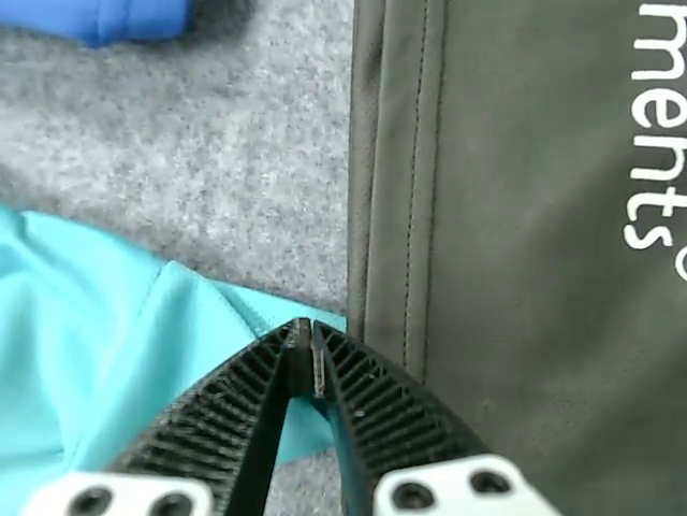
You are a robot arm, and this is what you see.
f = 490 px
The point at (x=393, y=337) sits 0.129m from the camera.
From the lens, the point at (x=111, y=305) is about 0.124m away.
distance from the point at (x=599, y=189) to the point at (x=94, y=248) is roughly 0.130m
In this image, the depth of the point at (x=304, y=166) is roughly 0.137m.
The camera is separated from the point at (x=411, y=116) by 0.131m.
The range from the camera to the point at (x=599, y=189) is 0.126m.
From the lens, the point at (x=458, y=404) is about 0.129m away.
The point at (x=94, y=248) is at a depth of 0.126m.
